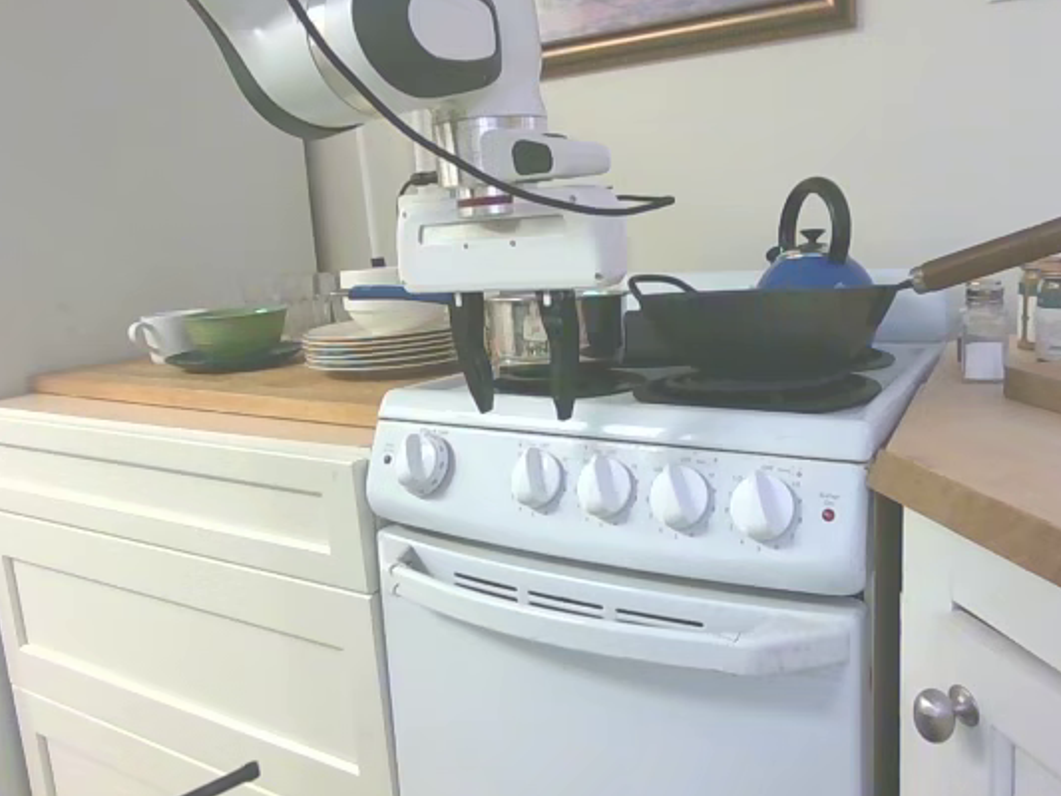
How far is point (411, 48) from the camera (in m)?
0.471
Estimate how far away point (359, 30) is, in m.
0.462
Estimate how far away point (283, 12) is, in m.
0.503
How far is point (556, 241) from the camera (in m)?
0.561
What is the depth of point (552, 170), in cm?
53.6
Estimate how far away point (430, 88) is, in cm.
49.2
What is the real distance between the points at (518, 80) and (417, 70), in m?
0.099
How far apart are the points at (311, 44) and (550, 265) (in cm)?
20.7
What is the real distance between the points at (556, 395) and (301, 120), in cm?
26.3
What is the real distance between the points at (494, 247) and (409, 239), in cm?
8.7
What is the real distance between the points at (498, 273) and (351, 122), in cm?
14.5
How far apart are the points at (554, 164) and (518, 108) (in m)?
0.058
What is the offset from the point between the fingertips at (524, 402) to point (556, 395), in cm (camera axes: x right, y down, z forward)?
2.8, -0.9, -3.1
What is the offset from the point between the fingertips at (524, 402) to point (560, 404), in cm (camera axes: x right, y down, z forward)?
3.1, -0.1, -3.1
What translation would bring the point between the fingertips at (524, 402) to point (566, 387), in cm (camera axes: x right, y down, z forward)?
3.5, -1.5, -2.8
